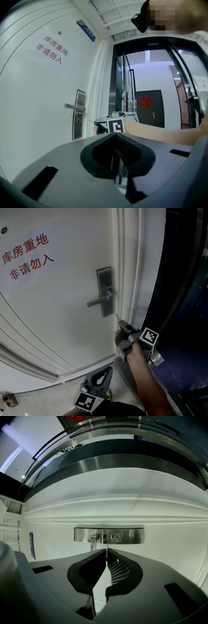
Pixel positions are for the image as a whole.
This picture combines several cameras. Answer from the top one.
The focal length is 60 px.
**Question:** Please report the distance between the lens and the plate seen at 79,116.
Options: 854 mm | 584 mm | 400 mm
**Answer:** 400 mm

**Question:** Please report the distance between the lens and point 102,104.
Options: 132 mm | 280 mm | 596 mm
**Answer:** 596 mm

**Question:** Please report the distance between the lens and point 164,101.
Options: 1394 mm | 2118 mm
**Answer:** 2118 mm

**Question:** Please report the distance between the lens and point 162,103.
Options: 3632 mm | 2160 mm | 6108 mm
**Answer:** 2160 mm

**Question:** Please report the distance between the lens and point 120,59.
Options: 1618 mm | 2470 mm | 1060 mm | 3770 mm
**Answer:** 1060 mm

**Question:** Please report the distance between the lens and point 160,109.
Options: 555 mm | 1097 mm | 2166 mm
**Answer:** 2166 mm

